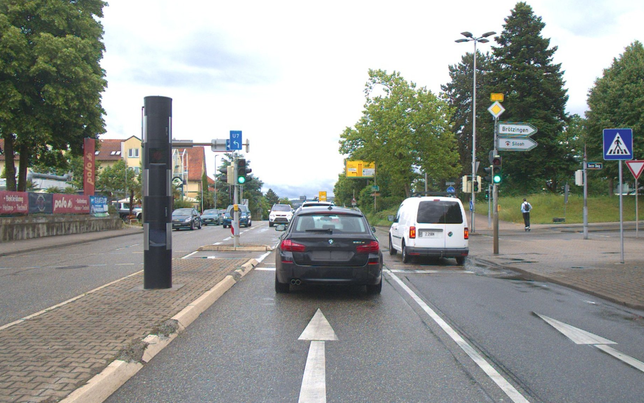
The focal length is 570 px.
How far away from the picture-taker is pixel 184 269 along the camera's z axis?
1212 cm

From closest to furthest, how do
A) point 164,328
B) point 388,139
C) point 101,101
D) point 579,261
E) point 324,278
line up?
point 164,328
point 324,278
point 579,261
point 101,101
point 388,139

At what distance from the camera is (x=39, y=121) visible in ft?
116

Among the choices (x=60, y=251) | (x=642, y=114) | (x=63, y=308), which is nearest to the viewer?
(x=63, y=308)

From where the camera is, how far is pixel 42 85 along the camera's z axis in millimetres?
39176

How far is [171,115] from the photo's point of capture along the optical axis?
31.2 feet

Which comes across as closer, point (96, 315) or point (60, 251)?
point (96, 315)

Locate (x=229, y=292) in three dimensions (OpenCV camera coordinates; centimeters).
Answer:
(-158, 149, 976)

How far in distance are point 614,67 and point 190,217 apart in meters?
40.4

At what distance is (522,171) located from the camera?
180 ft

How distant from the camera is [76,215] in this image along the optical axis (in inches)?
1239

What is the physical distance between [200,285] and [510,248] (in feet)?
41.7

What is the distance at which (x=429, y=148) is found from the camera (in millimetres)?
51789

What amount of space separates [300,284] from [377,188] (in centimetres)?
4914

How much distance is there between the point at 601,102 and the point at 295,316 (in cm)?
4936

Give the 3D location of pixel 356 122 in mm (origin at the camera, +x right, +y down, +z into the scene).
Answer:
(3214, -6952, 52654)

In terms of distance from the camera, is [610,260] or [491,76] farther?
[491,76]

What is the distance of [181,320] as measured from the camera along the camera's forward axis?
6.97 meters

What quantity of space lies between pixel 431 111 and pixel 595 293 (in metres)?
44.3

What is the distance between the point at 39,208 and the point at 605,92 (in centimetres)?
4695

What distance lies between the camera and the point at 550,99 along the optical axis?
54867 millimetres

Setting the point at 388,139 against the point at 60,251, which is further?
the point at 388,139

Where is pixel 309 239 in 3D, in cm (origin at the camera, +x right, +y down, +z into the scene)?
(-20, 56, 879)
